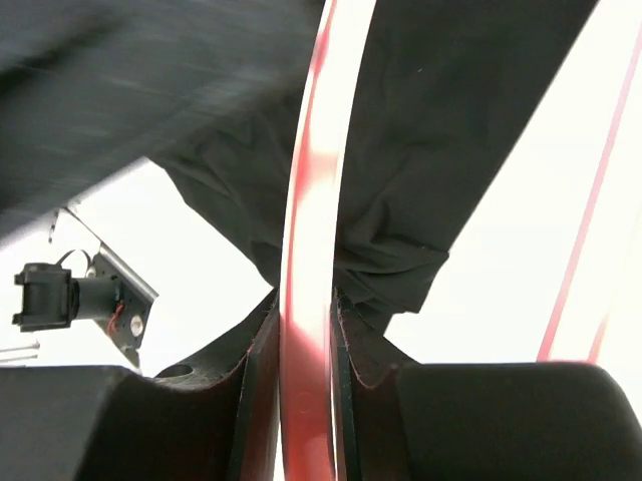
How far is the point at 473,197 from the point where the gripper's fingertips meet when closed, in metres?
0.17

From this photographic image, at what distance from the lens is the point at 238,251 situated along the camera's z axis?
1.432ft

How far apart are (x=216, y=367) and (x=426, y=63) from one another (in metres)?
0.29

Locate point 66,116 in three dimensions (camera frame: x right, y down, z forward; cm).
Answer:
(-4.6, -2.3, 7.1)

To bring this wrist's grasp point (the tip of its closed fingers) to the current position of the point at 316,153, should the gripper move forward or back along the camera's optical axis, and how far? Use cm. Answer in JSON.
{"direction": "back", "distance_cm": 2.8}

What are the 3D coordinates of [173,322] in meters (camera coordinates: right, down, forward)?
(-0.192, 0.101, 0.506)

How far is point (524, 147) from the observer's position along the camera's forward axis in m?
0.26

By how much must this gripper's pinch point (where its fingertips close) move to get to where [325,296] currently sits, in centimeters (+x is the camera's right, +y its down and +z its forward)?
(0.6, -0.3, -3.0)

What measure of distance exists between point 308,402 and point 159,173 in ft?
1.67

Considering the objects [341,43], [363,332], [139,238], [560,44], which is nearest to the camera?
[363,332]

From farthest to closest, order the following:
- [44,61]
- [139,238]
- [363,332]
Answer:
[139,238], [363,332], [44,61]

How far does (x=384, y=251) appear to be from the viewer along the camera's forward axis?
0.28 m

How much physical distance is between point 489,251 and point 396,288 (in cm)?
6.9

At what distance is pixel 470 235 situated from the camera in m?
0.28

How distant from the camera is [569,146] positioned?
0.811ft

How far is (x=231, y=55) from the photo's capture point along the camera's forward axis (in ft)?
0.24

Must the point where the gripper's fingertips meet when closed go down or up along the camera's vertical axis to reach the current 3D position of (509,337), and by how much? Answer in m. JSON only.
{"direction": "down", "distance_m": 0.043}

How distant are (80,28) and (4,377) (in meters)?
0.06

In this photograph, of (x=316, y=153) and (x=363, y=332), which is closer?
(x=363, y=332)

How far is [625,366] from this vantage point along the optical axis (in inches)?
8.65

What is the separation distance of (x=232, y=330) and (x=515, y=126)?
0.24 meters

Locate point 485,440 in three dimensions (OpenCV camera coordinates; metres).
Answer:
(0.012, 0.015, 0.030)

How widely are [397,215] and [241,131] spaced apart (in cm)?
21.1

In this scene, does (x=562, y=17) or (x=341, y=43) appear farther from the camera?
(x=562, y=17)

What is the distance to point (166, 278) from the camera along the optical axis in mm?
524

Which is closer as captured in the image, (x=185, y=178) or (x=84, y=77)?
(x=84, y=77)

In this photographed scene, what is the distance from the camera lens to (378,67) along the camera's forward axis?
32.0 cm
